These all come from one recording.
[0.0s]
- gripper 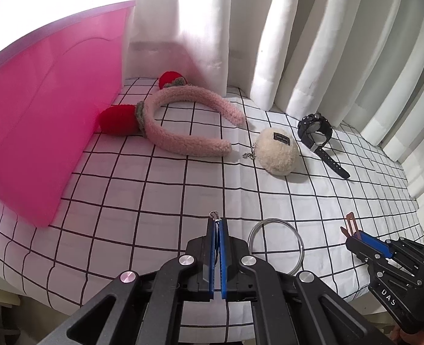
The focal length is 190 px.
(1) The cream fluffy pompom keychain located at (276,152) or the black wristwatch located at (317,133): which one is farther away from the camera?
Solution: Given the cream fluffy pompom keychain located at (276,152) and the black wristwatch located at (317,133), the farther one from the lens is the black wristwatch.
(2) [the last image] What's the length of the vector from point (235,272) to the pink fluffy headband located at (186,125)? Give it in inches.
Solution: The distance from point (235,272) to the pink fluffy headband located at (186,125) is 10.2 inches.
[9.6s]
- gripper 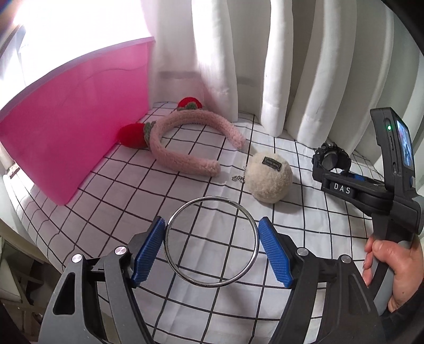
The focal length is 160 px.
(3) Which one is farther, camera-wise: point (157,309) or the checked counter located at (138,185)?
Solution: When point (157,309) and the checked counter located at (138,185) are compared by camera distance, the farther is the checked counter located at (138,185).
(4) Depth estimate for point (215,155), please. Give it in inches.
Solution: By my estimate, point (215,155) is 10.7 inches from the camera.
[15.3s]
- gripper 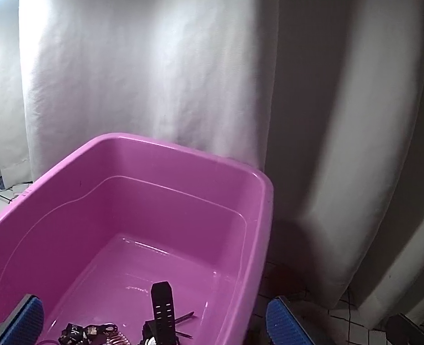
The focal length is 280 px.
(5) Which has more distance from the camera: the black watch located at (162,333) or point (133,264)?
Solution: Depth comparison of point (133,264) and the black watch located at (162,333): the farther is point (133,264).
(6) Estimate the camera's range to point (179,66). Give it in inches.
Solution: The estimated depth of point (179,66) from the camera is 13.0 inches.
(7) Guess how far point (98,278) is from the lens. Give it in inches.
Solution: Seen from the camera, point (98,278) lies at a depth of 14.7 inches.
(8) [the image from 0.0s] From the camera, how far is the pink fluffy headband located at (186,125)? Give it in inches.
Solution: The pink fluffy headband located at (186,125) has a depth from the camera of 11.7 inches.
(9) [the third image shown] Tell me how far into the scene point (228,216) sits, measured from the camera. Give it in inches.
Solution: Relative to the camera, point (228,216) sits at a depth of 15.1 inches.
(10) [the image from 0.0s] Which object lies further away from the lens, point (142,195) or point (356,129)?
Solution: Of the two, point (142,195) and point (356,129), the farther is point (356,129).
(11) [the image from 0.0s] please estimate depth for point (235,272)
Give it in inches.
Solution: From the lens, point (235,272) is about 2.8 inches away.
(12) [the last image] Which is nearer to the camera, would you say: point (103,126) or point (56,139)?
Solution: Of point (103,126) and point (56,139), the one in front from the camera's view is point (56,139).
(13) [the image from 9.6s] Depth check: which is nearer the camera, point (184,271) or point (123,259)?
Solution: From the camera's viewpoint, the closer of point (184,271) and point (123,259) is point (123,259).
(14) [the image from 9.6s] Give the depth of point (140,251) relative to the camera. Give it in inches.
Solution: Looking through the camera, point (140,251) is about 2.8 inches away.
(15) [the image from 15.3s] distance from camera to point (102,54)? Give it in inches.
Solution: The distance between the camera and point (102,54) comes out to 13.8 inches.
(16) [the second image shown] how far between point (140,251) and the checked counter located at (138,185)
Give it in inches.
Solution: Going straight from point (140,251) to the checked counter located at (138,185) covers 6.9 inches.
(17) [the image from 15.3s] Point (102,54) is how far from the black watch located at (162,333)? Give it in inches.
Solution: Straight-line distance, the black watch located at (162,333) to point (102,54): 14.3 inches.
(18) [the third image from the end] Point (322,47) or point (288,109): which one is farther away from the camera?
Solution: Of the pair point (322,47) and point (288,109), the one farther out is point (288,109).
